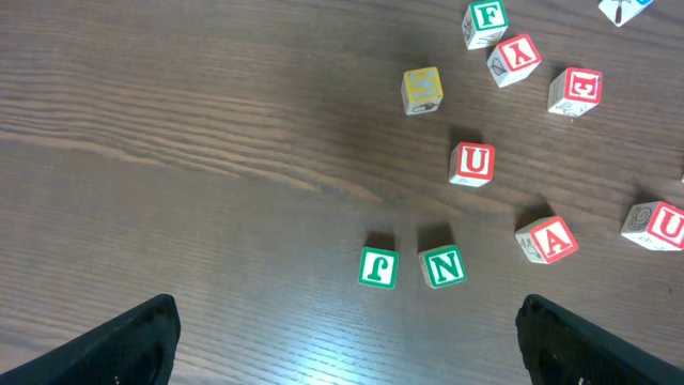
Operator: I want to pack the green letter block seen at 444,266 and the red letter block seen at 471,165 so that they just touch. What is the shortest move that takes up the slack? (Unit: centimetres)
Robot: 5.7 centimetres
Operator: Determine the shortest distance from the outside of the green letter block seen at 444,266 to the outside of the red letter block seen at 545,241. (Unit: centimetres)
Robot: 5.6 centimetres
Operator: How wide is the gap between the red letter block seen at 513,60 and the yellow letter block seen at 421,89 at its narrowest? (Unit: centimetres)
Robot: 5.5 centimetres
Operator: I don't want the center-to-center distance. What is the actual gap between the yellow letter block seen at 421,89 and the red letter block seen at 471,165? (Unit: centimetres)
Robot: 4.2 centimetres
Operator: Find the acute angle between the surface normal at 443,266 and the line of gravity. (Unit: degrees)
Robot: 0 deg
